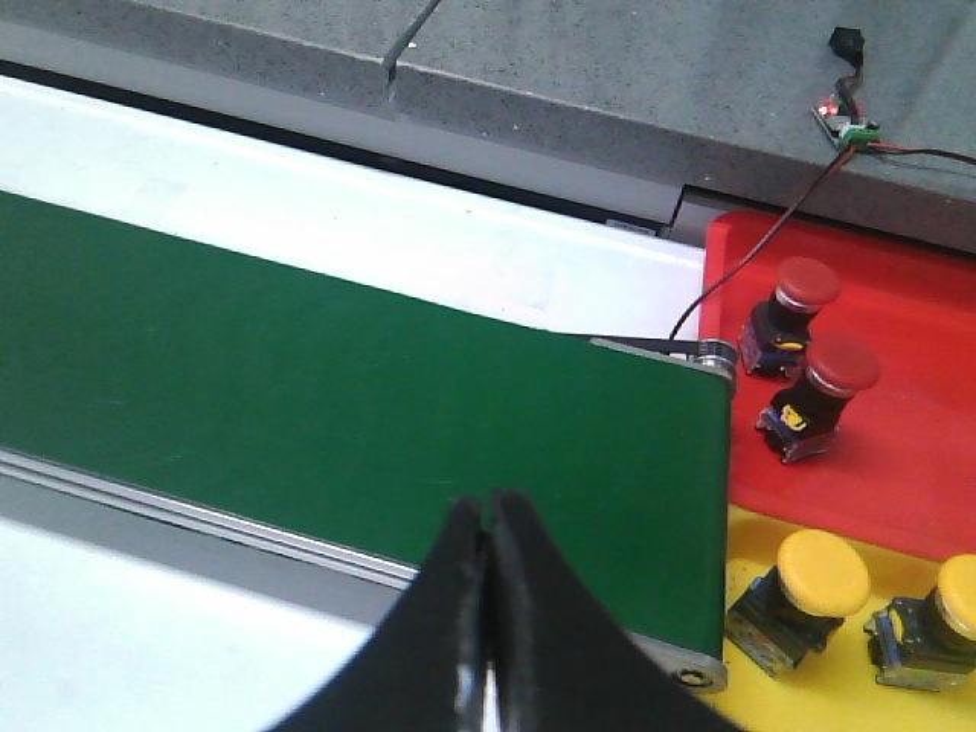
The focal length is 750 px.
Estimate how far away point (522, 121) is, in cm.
52.2
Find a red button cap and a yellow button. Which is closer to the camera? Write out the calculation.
Red button cap: at (845, 365), depth ~ 39.1 cm
Yellow button: at (825, 578), depth ~ 31.1 cm
Comparison: 31.1 < 39.1
Closer to the camera: yellow button
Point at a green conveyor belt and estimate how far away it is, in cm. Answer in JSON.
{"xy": [290, 397], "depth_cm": 35.3}
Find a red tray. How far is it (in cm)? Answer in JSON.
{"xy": [892, 487], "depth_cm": 43.5}
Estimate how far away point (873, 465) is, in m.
0.443
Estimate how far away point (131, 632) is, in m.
0.345
